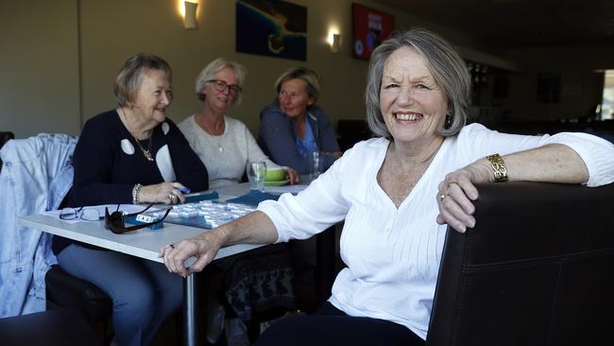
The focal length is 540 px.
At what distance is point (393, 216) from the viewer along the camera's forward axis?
1.33 m

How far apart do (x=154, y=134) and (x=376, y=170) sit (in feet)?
4.04

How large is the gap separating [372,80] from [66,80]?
11.5ft

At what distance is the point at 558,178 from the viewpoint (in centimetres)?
100

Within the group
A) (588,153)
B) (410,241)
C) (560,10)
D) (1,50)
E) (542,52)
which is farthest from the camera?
(542,52)

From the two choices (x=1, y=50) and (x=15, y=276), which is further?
(x=1, y=50)

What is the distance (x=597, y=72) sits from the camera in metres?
12.6

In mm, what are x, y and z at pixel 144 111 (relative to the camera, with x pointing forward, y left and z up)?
(2248, 670, 256)

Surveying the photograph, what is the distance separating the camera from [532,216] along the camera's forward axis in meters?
0.80

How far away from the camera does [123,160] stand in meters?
2.16

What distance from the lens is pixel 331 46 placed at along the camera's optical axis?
7289 mm

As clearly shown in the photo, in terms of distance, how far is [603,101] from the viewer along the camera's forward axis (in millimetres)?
13070

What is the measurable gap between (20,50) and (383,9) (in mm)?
5615

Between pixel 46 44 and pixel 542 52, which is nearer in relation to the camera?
pixel 46 44

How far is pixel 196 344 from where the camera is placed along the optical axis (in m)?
1.50

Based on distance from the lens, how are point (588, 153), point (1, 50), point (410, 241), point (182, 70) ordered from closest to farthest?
1. point (588, 153)
2. point (410, 241)
3. point (1, 50)
4. point (182, 70)

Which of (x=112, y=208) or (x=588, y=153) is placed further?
(x=112, y=208)

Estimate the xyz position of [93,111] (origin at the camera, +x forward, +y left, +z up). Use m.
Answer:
(4.49, 1.76, 0.51)

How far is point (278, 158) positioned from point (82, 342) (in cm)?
192

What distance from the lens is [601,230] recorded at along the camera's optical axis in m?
0.85

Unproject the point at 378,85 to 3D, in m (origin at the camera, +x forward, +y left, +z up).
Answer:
(1.49, -0.20, 0.24)

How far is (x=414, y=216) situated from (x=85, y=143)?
1.37m

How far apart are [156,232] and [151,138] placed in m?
0.87
